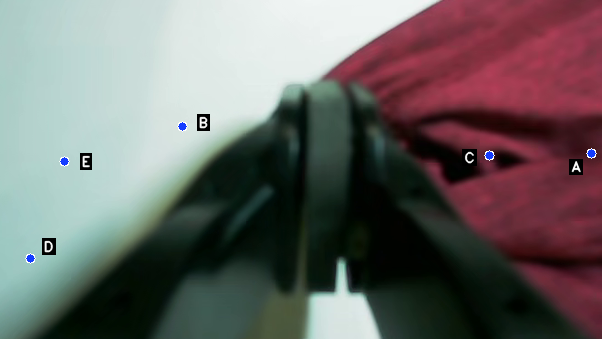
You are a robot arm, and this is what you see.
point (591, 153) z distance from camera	12.6 centimeters
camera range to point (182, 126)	12.9 centimeters
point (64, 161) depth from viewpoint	12.7 centimeters
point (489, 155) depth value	12.5 centimeters
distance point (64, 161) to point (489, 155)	10.8 centimeters
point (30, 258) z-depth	12.1 centimeters
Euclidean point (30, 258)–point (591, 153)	14.3 centimeters
